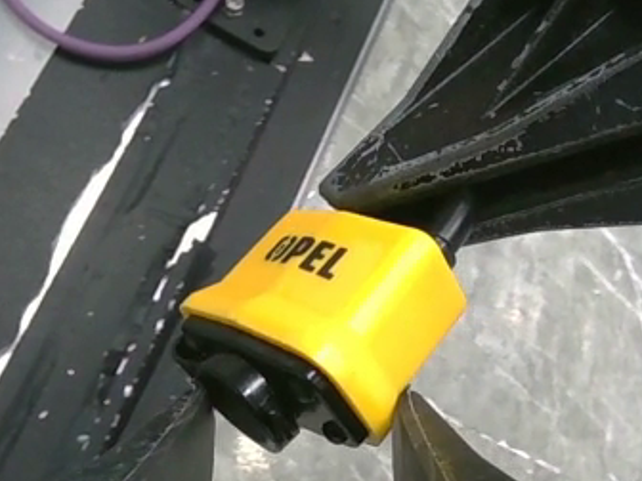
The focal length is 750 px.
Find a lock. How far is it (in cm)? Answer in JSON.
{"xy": [320, 329], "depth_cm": 12.5}
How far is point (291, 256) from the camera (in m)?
0.145
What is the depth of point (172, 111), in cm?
42.3
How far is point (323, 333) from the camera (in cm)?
12.4
